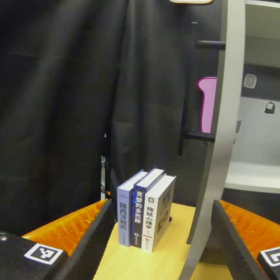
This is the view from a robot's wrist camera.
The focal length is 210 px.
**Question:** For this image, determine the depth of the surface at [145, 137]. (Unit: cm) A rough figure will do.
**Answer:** 81 cm

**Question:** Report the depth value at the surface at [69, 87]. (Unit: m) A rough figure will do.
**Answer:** 0.57 m

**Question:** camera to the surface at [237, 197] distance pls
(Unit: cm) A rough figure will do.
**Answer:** 62 cm

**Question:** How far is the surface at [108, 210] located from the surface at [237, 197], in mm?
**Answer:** 616 mm

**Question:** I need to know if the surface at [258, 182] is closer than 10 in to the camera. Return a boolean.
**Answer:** False

